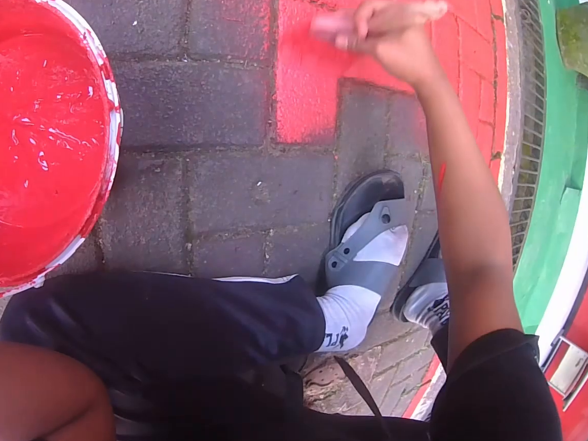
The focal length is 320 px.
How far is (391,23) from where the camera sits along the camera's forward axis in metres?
0.26

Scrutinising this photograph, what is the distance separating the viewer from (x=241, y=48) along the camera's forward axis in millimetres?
328

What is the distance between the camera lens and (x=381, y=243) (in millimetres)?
447

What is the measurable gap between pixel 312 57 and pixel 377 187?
0.21 meters

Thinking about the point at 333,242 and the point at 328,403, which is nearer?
the point at 333,242

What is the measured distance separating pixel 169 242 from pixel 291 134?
204mm

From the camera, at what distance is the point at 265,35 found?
13.25 inches

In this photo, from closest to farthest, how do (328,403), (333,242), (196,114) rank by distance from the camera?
1. (196,114)
2. (333,242)
3. (328,403)

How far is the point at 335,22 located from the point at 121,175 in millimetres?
294

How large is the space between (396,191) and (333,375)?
44.0cm

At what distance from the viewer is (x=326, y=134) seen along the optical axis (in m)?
0.42

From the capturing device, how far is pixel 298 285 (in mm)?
416

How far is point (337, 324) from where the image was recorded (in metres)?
0.40

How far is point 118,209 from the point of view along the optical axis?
1.038 ft

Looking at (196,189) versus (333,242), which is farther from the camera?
(333,242)

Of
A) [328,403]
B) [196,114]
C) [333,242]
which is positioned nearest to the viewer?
[196,114]

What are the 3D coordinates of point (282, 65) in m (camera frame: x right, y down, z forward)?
(-0.009, -0.192, 0.362)

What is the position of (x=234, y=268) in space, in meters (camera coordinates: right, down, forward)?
(-0.080, 0.065, 0.419)

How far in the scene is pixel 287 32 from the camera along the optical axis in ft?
1.15

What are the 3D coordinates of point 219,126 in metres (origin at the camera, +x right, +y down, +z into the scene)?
(-0.084, -0.108, 0.345)

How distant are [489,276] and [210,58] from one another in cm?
39.4

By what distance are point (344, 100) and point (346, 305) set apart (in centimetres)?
28.2
